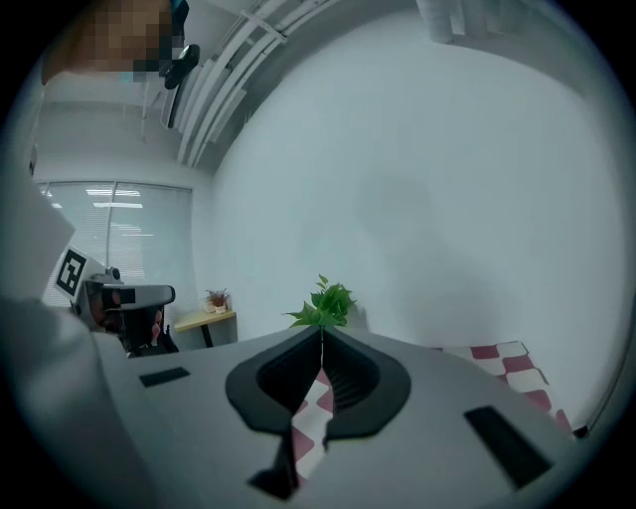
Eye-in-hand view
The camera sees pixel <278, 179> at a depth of 31.9 in.
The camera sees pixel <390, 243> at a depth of 18.5 in.
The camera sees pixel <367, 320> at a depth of 21.0 in.
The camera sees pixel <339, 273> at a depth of 23.5 in.
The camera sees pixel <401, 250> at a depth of 17.6 in.
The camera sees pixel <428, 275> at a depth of 15.7 in.
